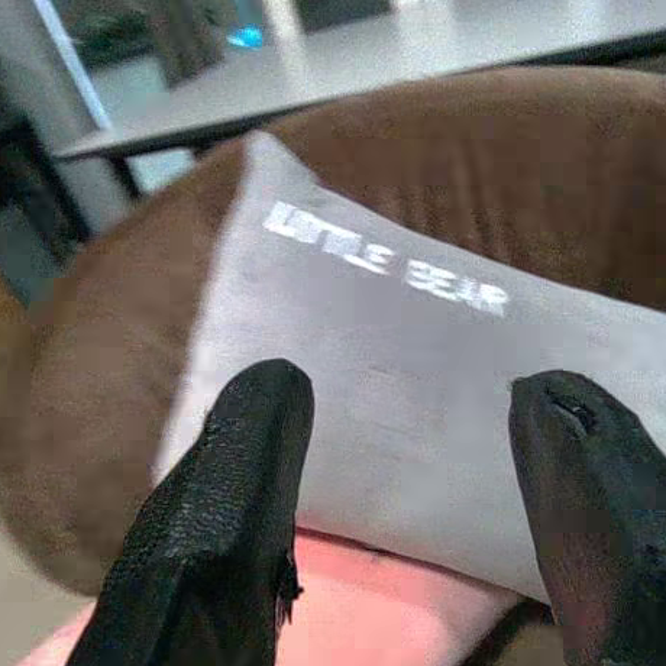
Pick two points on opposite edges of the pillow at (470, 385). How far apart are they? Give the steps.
True span ≈ 21.0 cm
Opposite edges: (414, 558), (509, 267)
Apparent span = sqrt((509 - 414)^2 + (558 - 267)^2) = 306 px
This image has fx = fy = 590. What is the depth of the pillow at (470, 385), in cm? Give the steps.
Distance = focal length * true span / apparent span = 590 * 21.0 / 306 = 40.5 cm
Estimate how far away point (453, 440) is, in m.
0.371
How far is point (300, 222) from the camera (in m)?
0.393
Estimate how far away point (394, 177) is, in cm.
62.6
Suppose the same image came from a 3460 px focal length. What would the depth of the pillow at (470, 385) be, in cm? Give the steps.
Distance = focal length * true span / apparent span = 3460 * 21.0 / 306 = 237.5 cm
